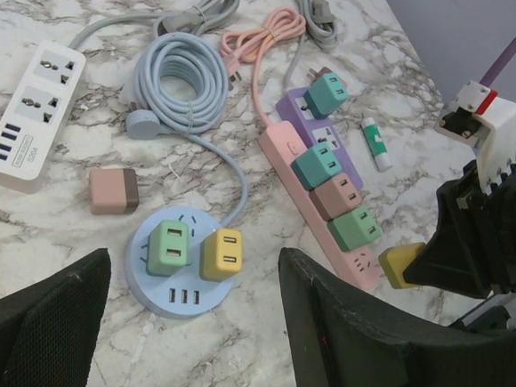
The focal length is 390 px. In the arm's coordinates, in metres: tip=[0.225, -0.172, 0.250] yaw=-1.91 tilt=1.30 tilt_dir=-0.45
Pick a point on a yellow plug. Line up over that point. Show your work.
Yellow plug: at (221, 244)
Spot straight below the gripper: (106, 324)
Offset right in the picture ~ 0.084 m
Offset up in the picture ~ 0.065 m
Picture right, in the arm's axes = (cos(yaw), sin(yaw)) = (cos(-1.91), sin(-1.91)) = (-0.333, -0.943)
Picture up, in the arm's axes = (-sin(yaw), cos(yaw)) = (0.943, -0.333)
Move = offset right * picture right + offset up * picture up = 0.084 * (-0.333, -0.943) + 0.065 * (0.943, -0.333) = (0.033, -0.101) m
Goal = tip + move = (0.225, -0.172) + (0.033, -0.101) = (0.258, -0.273) m
Length of the move = sqrt(0.033**2 + (-0.101)**2) = 0.106 m
Lined up to begin with (within 0.02 m)? 0.106 >= 0.02, so no
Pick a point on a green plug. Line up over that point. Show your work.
Green plug: at (169, 235)
Spot straight below the gripper: (106, 324)
Offset right in the picture ~ 0.035 m
Offset up in the picture ~ 0.066 m
Picture right, in the arm's axes = (cos(yaw), sin(yaw)) = (cos(-1.91), sin(-1.91)) = (-0.333, -0.943)
Picture up, in the arm's axes = (-sin(yaw), cos(yaw)) = (0.943, -0.333)
Move = offset right * picture right + offset up * picture up = 0.035 * (-0.333, -0.943) + 0.066 * (0.943, -0.333) = (0.051, -0.055) m
Goal = tip + move = (0.225, -0.172) + (0.051, -0.055) = (0.276, -0.227) m
Length of the move = sqrt(0.051**2 + (-0.055)**2) = 0.075 m
Lined up to begin with (within 0.02 m)? 0.075 >= 0.02, so no
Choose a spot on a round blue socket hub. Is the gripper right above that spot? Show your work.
Round blue socket hub: at (180, 296)
Spot straight below the gripper: (106, 324)
Offset right in the picture ~ 0.060 m
Offset up in the picture ~ 0.024 m
Picture right, in the arm's axes = (cos(yaw), sin(yaw)) = (cos(-1.91), sin(-1.91)) = (-0.333, -0.943)
Picture up, in the arm's axes = (-sin(yaw), cos(yaw)) = (0.943, -0.333)
Move = offset right * picture right + offset up * picture up = 0.060 * (-0.333, -0.943) + 0.024 * (0.943, -0.333) = (0.003, -0.065) m
Goal = tip + move = (0.225, -0.172) + (0.003, -0.065) = (0.228, -0.237) m
Length of the move = sqrt(0.003**2 + (-0.065)**2) = 0.065 m
Lined up (within 0.02 m)? 0.065 >= 0.02, so no
